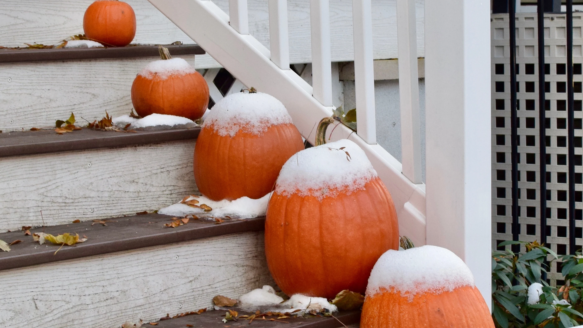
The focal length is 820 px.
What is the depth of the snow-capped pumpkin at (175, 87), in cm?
258.8
